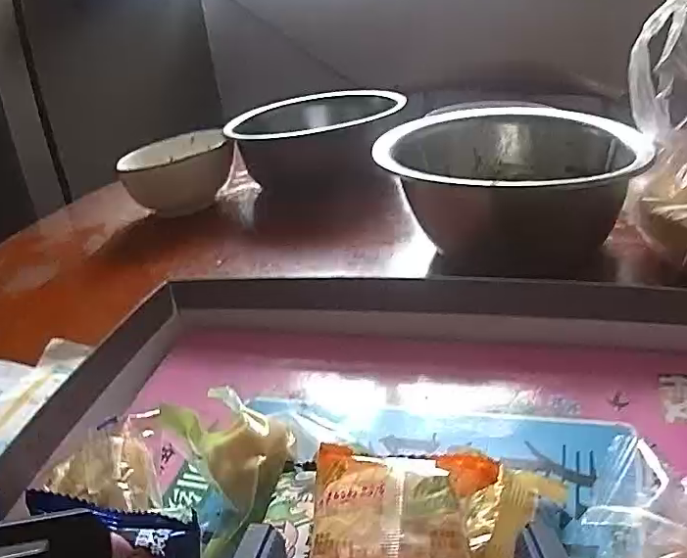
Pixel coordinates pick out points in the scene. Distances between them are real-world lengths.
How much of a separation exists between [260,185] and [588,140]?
0.313 meters

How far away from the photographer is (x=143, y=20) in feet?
3.637

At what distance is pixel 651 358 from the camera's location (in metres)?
0.243

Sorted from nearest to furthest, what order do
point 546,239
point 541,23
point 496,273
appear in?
point 546,239, point 496,273, point 541,23

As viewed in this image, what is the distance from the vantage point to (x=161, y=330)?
31.2 cm

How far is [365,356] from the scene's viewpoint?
0.916ft

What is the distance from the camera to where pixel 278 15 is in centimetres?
129.3

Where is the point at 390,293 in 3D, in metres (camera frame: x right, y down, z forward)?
(0.022, 0.007, 0.285)

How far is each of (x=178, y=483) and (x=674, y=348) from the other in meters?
0.219

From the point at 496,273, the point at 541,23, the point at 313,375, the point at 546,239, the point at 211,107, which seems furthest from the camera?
the point at 211,107

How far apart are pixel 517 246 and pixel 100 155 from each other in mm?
931

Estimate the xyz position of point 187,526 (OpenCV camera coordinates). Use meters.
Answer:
(-0.046, 0.069, 0.158)

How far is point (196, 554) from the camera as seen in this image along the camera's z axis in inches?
6.23

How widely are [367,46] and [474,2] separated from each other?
255 millimetres

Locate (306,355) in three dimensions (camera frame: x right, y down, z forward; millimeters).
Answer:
(-18, 37, 287)

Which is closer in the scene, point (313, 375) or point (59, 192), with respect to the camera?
point (313, 375)

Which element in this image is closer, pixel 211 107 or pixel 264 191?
pixel 264 191

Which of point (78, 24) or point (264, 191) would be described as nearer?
point (264, 191)

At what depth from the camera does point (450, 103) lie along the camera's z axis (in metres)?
1.248

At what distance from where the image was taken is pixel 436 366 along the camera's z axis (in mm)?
264

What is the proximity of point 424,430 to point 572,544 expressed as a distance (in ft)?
0.254

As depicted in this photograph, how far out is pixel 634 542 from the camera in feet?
0.435

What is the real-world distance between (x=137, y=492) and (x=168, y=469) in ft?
0.066
